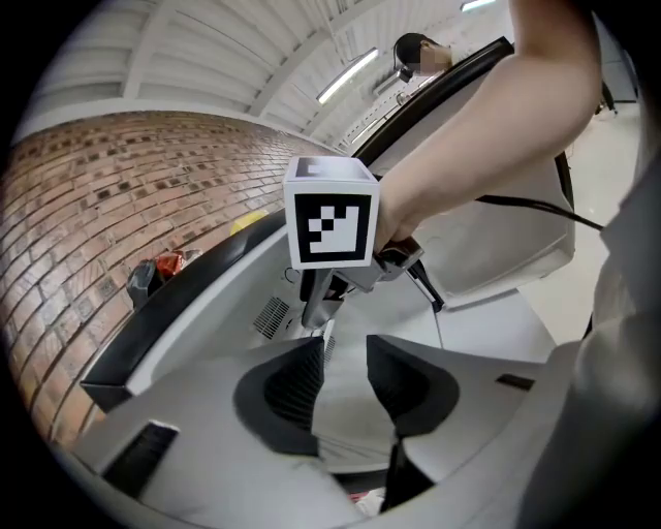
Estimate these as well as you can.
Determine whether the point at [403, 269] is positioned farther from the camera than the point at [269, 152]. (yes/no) No.
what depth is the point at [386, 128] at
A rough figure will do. 21 cm.
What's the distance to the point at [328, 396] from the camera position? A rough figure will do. 28 cm.
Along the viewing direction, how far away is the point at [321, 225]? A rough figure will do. 10 cm.
